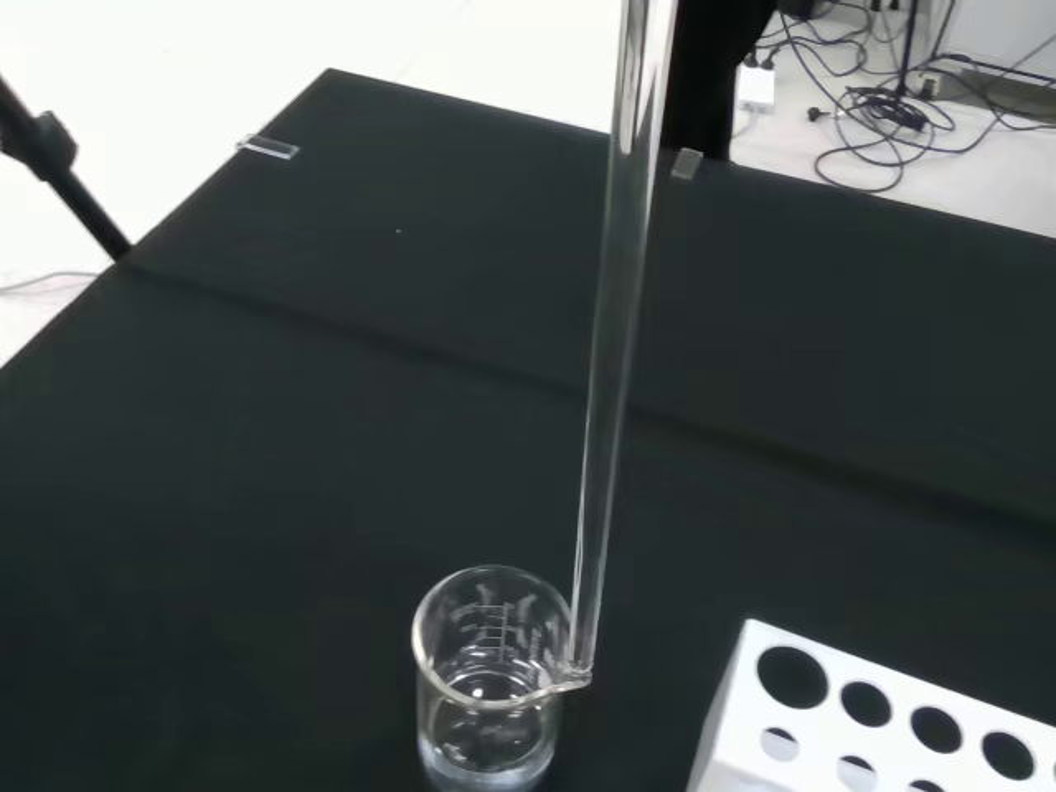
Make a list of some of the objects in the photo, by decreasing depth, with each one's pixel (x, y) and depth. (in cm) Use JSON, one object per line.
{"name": "white power adapter", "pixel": [756, 84], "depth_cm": 249.7}
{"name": "black cable", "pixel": [880, 109], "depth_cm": 241.9}
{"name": "black tripod leg", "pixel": [42, 144], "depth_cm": 68.8}
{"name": "glass beaker", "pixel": [490, 644], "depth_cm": 46.9}

